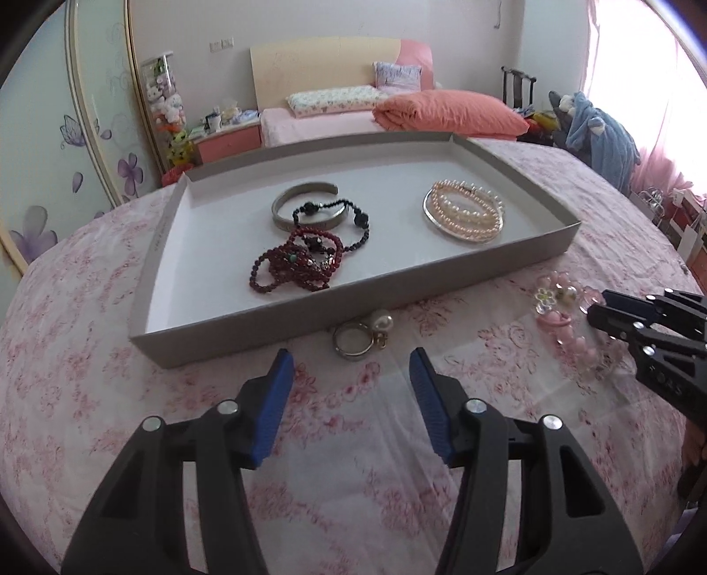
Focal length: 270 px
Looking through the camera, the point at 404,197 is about 9.0 inches away.
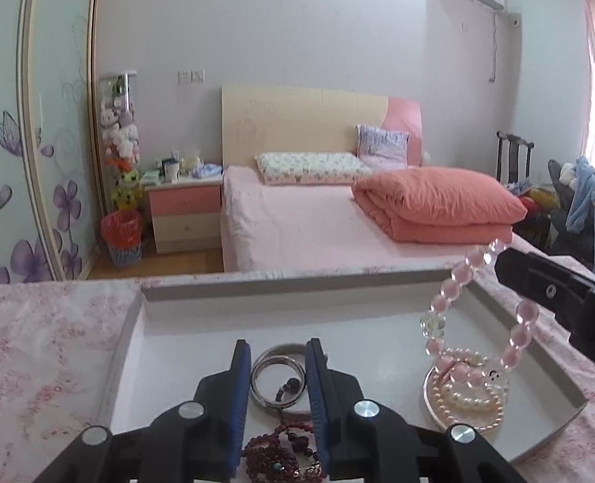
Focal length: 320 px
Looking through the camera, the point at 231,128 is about 76.7 inches away.
